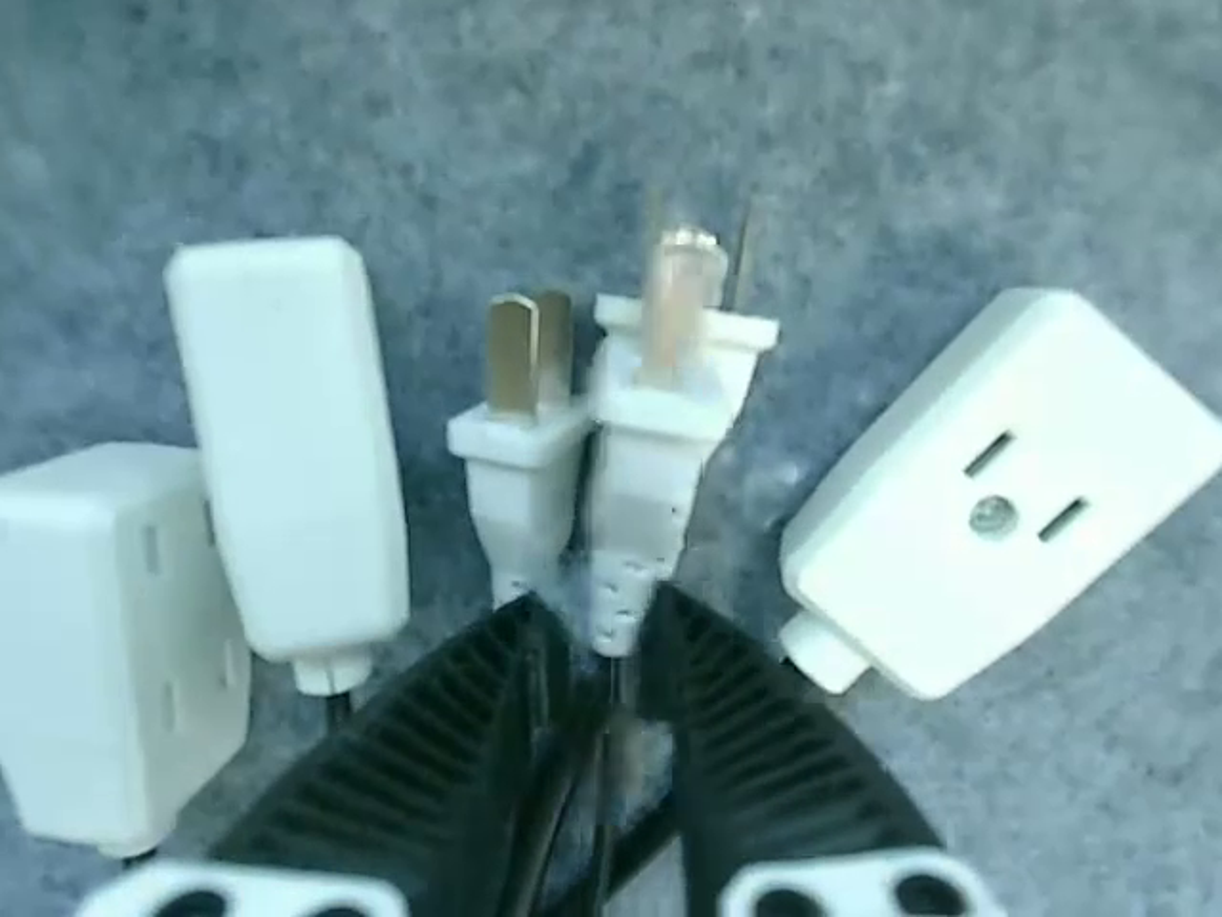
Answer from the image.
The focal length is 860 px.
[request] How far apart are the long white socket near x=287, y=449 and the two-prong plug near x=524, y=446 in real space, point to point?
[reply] Just about 2.8 cm.
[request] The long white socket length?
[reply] My estimate is 6.1 cm.
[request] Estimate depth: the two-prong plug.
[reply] 10.6 cm from the camera.
